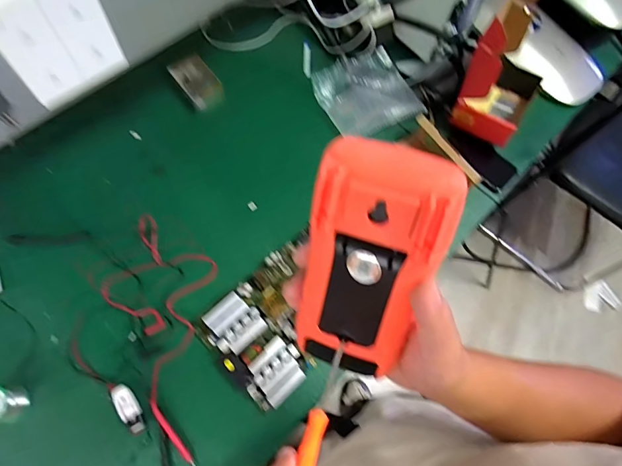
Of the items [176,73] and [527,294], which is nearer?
[176,73]

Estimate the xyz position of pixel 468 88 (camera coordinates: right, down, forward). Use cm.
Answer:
(32.7, -29.9, 80.6)

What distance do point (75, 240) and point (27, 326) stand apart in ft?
0.533

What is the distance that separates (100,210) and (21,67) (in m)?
0.470

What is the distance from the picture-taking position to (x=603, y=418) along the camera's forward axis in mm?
325

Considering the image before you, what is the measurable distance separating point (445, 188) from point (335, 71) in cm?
76.5

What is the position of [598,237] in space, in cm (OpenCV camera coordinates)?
(110.8, 1.9, 150.1)

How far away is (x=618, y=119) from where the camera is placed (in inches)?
49.12

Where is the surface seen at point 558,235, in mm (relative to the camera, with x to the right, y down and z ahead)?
(1019, 10, 1601)

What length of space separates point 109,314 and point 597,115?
1355 millimetres

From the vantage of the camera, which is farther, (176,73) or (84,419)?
(176,73)

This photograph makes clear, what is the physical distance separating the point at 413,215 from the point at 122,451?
650 mm

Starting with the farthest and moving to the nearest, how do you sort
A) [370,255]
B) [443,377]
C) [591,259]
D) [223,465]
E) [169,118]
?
[591,259] > [169,118] > [223,465] > [443,377] > [370,255]

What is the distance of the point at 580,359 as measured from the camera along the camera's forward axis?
1.536m

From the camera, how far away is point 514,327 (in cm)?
155.6

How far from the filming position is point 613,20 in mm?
951

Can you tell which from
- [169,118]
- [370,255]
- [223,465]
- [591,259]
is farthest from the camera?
[591,259]

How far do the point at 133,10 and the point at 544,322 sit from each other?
1.710 metres

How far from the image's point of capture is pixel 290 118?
2.784 ft

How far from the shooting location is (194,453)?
0.619m

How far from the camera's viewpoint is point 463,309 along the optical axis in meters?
1.584

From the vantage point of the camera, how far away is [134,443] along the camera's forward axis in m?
0.627

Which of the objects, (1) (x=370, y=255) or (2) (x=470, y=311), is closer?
(1) (x=370, y=255)
